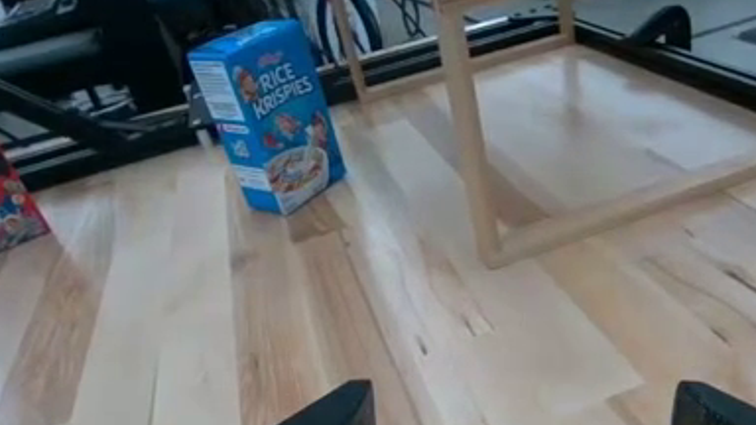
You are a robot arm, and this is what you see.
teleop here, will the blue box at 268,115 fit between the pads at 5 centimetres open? no
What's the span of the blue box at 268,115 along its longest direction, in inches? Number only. 5.1
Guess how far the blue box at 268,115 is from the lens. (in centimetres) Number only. 45.4
